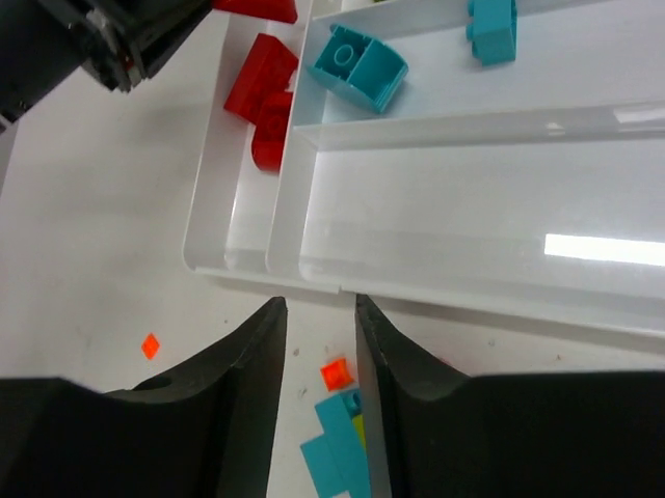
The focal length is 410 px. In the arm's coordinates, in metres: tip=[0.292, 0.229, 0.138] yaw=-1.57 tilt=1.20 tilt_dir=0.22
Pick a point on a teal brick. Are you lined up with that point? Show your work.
Teal brick: at (343, 446)
Going straight down, the gripper lands at: (422, 326)
Gap right in the picture ≈ -0.040 m
Gap up in the picture ≈ -0.065 m
Picture right, in the arm's axes = (cos(yaw), sin(yaw)) = (cos(-1.57), sin(-1.57)) = (0.001, -1.000)
Picture up, in the arm's axes = (-sin(yaw), cos(yaw)) = (1.000, 0.001)
Move = gap right * picture right + gap up * picture up = -0.040 * (0.001, -1.000) + (-0.065) * (1.000, 0.001) = (-0.065, 0.040) m
Goal = tip + move = (0.292, 0.229) + (-0.065, 0.040) = (0.227, 0.269) m
Distance to move = sqrt((-0.065)^2 + 0.040^2) = 0.076 m
Lined up (within 0.02 m)? 0.076 >= 0.02, so no
